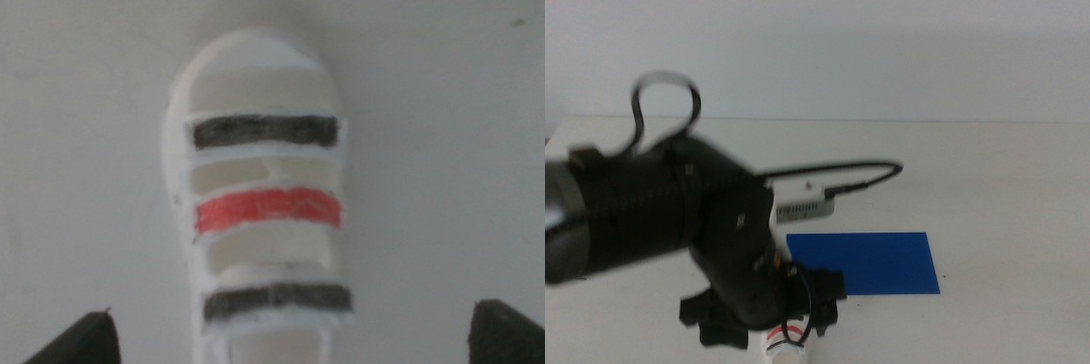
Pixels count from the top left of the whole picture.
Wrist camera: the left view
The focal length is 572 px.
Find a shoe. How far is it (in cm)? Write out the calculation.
Position in the image: (265, 227)
Edge pixels: (180, 232), (342, 226)
Size in pixels = sqrt((342 - 180)**2 + (232 - 226)**2) = 162 px
True size ~ 4.5 cm
Depth = focal length * true size / size in pixels = 572 * 4.5 / 162 = 15.9 cm
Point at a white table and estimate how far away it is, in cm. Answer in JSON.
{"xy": [530, 164], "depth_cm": 20.7}
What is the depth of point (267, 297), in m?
0.15
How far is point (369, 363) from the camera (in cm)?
21.9
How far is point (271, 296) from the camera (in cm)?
14.8
